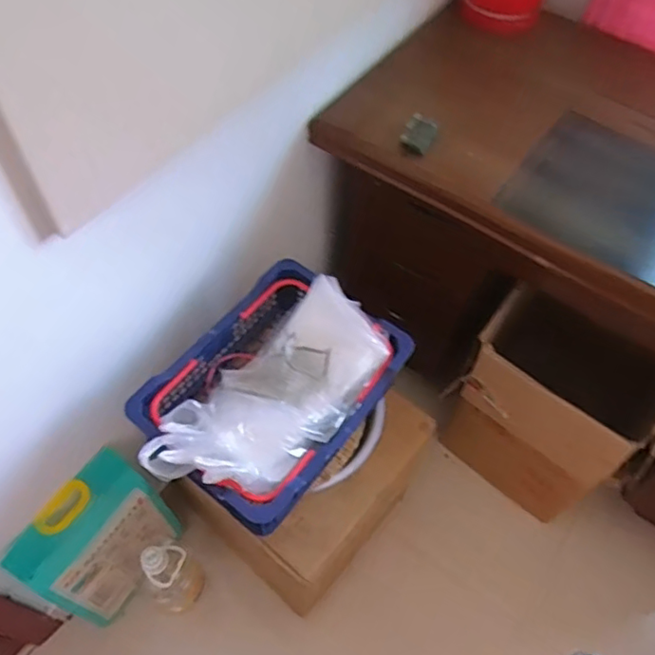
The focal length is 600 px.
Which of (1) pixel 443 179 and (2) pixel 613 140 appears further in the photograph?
(2) pixel 613 140

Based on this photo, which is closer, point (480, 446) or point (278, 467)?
point (278, 467)

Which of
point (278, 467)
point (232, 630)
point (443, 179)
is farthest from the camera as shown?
point (232, 630)

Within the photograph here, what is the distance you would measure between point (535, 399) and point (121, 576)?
867 mm

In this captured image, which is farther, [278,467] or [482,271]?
[482,271]

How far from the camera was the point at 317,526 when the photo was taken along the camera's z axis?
3.399 feet

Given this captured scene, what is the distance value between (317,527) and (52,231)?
0.64m

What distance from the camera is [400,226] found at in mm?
1340

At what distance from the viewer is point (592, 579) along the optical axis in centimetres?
140.1

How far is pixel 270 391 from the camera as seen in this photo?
87.5 cm

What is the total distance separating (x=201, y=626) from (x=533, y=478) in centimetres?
84.4

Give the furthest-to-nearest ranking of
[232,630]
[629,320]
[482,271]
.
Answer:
[232,630]
[482,271]
[629,320]

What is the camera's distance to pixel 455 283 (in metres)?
1.35

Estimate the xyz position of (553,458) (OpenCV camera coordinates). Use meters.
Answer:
(0.426, 0.248, 1.133)

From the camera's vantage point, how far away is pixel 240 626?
1455mm

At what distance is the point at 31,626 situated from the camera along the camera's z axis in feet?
3.80

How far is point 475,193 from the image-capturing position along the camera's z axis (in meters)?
0.92

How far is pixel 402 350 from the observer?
934mm

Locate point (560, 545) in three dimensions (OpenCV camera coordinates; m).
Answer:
(0.538, 0.503, 1.389)

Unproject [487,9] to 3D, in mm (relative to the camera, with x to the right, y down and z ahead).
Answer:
(307, -610, 1155)

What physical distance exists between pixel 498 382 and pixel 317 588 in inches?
21.17

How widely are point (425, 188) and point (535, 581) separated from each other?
3.212 feet

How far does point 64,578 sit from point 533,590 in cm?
101.2
